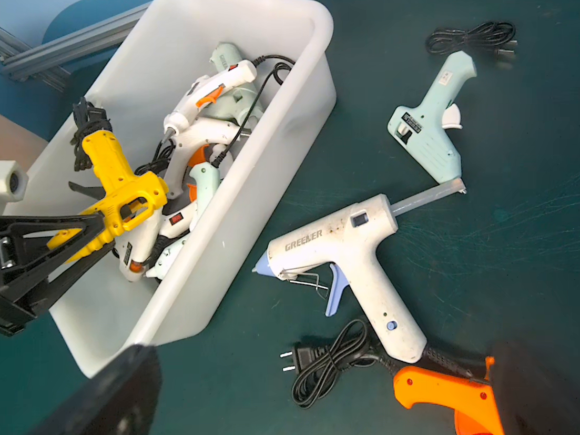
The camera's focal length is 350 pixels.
Relative to where the hand is now, is the blue trigger left or right? Tell me briefly.
Right, I think.
Please say whether the storage box seen at (109, 314) lies to the right of the robot's hand. True or false?
False.
Does the TCP fall short of the blue trigger after 11 cm along its heading? True or false?
True.
Project the fingertip-to-storage box seen at (109, 314) vector onto the approach axis: how long is it? No need to be exact. Tell me briefly.
Roughly 20 cm.
